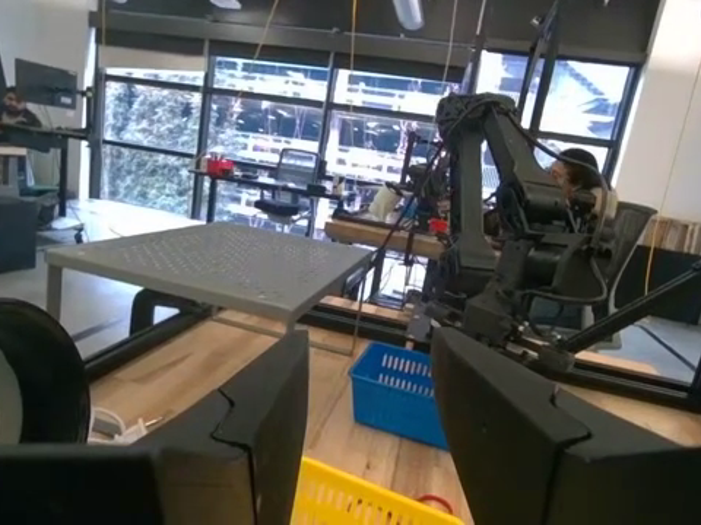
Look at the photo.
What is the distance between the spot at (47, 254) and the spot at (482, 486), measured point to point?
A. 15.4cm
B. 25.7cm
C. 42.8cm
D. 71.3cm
C
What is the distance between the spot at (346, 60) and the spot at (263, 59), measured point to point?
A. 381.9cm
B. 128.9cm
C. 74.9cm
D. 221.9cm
C
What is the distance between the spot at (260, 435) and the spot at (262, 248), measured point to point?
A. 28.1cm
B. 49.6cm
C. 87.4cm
B
